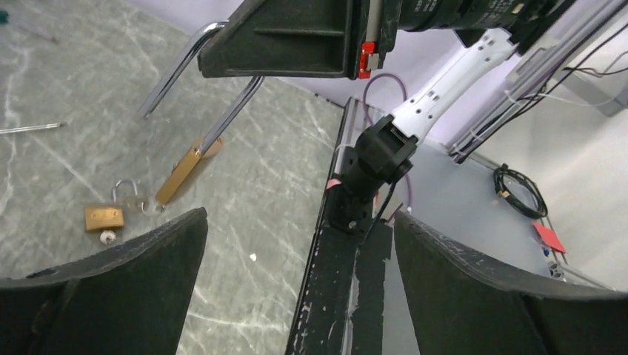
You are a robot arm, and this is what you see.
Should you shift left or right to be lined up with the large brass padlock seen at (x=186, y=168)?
Left.

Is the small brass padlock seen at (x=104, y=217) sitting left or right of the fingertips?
Left.

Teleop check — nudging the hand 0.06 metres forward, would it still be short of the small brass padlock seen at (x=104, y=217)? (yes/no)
Yes.

